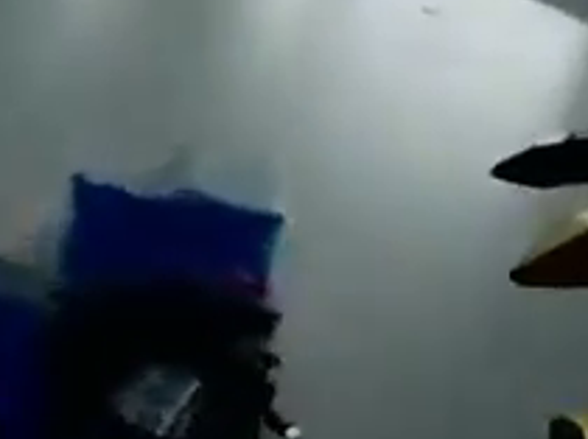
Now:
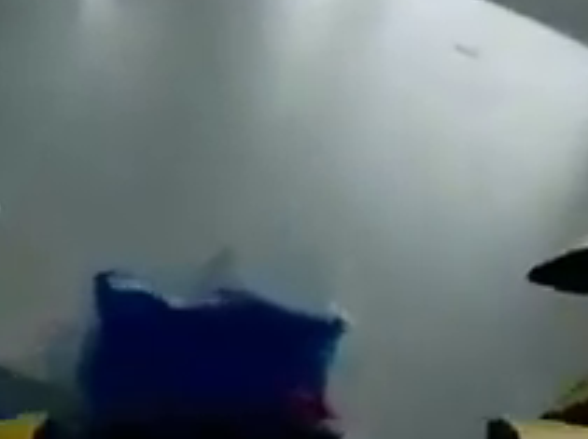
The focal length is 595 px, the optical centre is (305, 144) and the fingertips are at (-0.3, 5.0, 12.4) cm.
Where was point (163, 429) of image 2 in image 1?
[127, 301]
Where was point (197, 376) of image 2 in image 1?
[156, 256]
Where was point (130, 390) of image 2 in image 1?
[100, 267]
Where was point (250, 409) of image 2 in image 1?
[199, 284]
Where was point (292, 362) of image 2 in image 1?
[237, 249]
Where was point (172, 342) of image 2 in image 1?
[135, 227]
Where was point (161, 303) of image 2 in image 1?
[125, 194]
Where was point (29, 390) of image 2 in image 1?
[17, 272]
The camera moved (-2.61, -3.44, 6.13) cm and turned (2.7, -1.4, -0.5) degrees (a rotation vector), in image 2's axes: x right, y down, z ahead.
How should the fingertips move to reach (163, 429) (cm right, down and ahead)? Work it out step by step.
Same point in image 1: (127, 301)
Lens distortion: too large to triangulate
Depth: about 26.2 cm
Right of the camera: about -6.9 cm
Down from the camera: about 14.0 cm
Offset = (right, down, depth) - fingertips = (-6.9, 14.0, 26.2) - (-0.3, 5.0, 12.4) = (-6.6, 9.0, 13.8) cm
Would the fingertips close on that exact spot? no
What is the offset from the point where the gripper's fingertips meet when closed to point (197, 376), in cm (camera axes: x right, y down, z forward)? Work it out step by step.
Same point in image 1: (156, 256)
Lens distortion: too large to triangulate
Depth: about 27.9 cm
Right of the camera: about -5.4 cm
Down from the camera: about 11.6 cm
Offset = (right, down, depth) - fingertips = (-5.4, 11.6, 27.9) - (-0.3, 5.0, 12.4) = (-5.1, 6.6, 15.5) cm
Would the fingertips close on that exact spot? no
